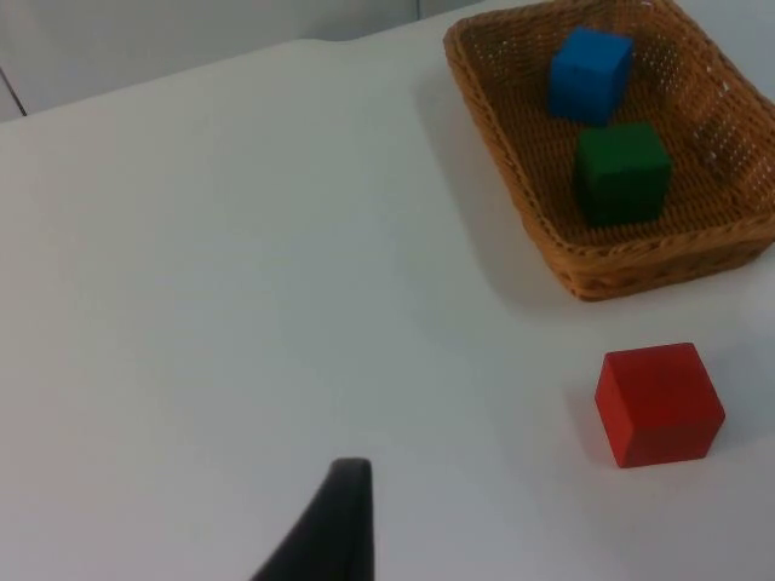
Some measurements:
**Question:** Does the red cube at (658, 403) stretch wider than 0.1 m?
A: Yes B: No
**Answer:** B: No

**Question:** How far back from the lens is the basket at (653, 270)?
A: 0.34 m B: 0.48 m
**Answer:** B: 0.48 m

